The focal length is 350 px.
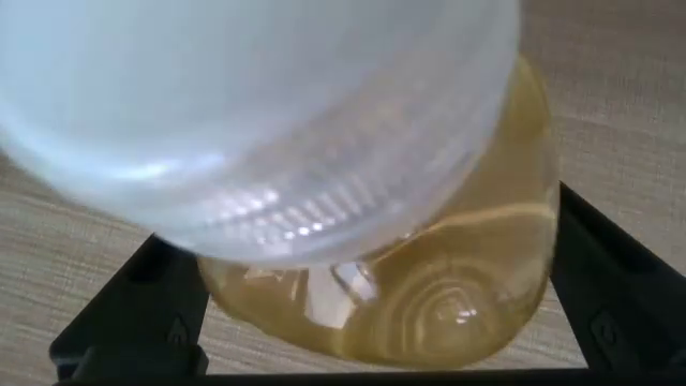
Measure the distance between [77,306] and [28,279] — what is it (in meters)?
0.035

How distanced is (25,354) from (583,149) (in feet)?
1.121

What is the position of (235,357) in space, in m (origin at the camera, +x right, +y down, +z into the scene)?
(-0.059, 0.092, 0.191)

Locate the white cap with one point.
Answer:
[321,128]

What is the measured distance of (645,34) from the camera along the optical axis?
0.220 meters

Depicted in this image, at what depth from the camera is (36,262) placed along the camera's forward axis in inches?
8.05

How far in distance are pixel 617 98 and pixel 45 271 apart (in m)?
0.357

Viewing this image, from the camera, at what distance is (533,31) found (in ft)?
0.726

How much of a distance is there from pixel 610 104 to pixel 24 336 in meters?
0.369

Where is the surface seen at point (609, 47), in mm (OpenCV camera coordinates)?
(167, -89, 220)

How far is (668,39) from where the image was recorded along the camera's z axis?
22.0cm

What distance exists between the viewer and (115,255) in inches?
8.02

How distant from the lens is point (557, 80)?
0.216 meters

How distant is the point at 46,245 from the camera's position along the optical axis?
0.676 ft

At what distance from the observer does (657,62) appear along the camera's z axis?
21.7 centimetres
